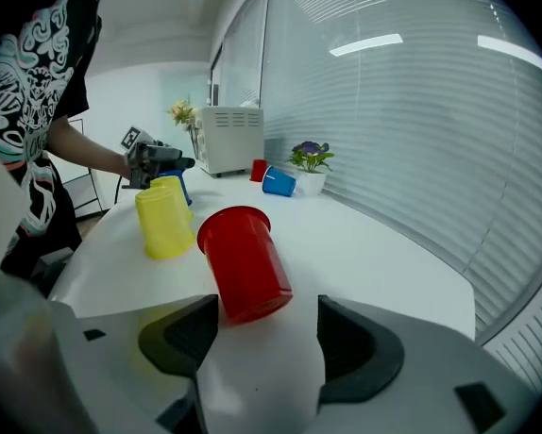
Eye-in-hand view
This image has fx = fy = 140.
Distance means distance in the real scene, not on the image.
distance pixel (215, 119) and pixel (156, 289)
55.0 cm.
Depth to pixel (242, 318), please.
8.6 cm.
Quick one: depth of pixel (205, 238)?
11.7 cm.
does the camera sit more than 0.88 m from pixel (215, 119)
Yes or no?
No.
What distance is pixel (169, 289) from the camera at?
11.7 cm.
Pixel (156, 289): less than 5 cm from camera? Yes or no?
No.
